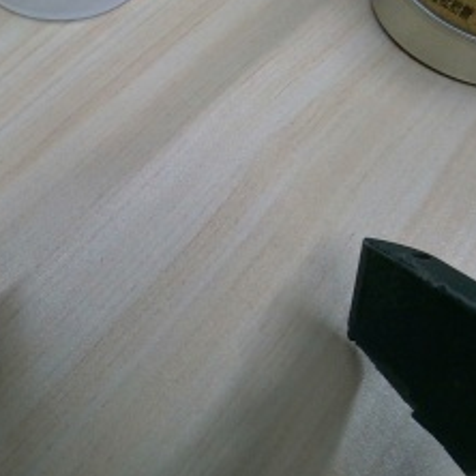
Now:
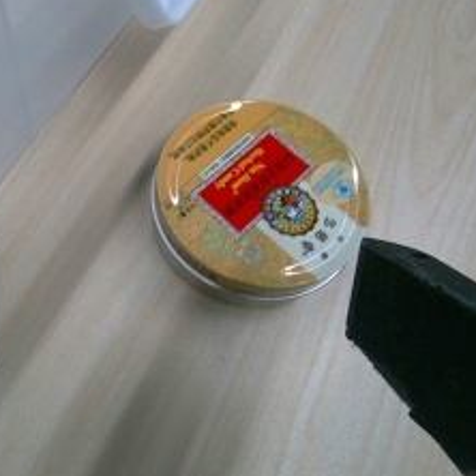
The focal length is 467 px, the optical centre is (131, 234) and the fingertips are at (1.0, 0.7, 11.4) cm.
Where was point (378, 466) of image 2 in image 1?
out of view
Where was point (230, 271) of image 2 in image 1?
out of view
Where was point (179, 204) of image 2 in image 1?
out of view
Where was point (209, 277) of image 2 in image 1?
[459, 17]
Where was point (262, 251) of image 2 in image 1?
out of view
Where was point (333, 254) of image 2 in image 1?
out of view
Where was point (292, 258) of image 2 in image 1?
out of view
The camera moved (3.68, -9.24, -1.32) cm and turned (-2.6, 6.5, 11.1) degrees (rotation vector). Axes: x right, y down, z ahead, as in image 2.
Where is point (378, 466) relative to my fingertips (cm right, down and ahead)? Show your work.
In image 1: out of view, so can't triangulate
Estimated depth ≈ 14.2 cm
Right of the camera = (x - centre x) * depth / focal length = (378 - 131) * 14.2 / 467 = 7.5 cm
Down from the camera = (y - centre y) * depth / focal length = (466 - 234) * 14.2 / 467 = 7.1 cm
From the fingertips = (right, down, depth) - fingertips = (7.5, 7.1, 14.2) - (1.0, 0.7, 11.4) = (6.5, 6.4, 2.8) cm
Would the fingertips close on that exact spot? no
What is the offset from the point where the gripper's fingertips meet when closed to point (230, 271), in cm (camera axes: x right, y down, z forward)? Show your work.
In image 1: out of view, so can't triangulate
Estimated depth ≈ 13.9 cm
Right of the camera = (x - centre x) * depth / focal length = (230 - 131) * 13.9 / 467 = 2.9 cm
Down from the camera = (y - centre y) * depth / focal length = (271 - 234) * 13.9 / 467 = 1.1 cm
From the fingertips = (right, down, depth) - fingertips = (2.9, 1.1, 13.9) - (1.0, 0.7, 11.4) = (1.9, 0.4, 2.5) cm
Would the fingertips close on that exact spot? no
